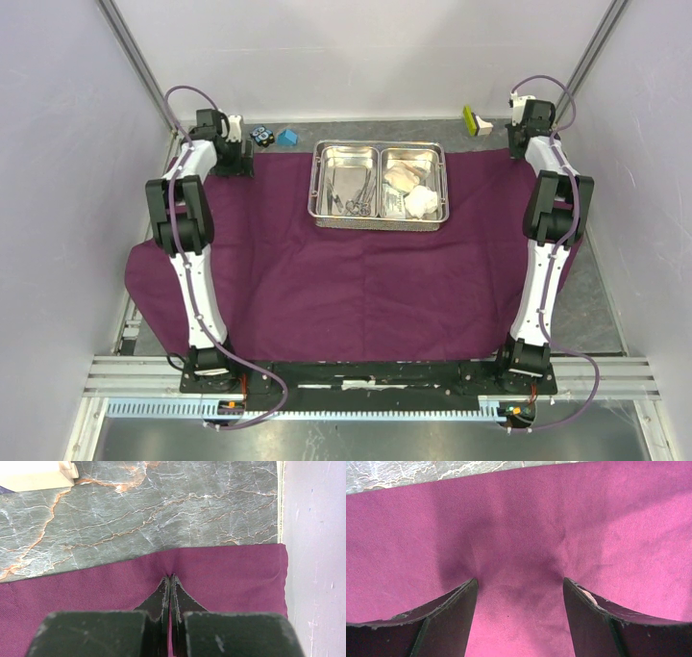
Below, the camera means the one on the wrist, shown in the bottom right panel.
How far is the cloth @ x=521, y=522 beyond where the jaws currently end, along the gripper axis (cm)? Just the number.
3.0

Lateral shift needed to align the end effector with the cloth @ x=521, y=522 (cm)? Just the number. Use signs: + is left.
-0.2

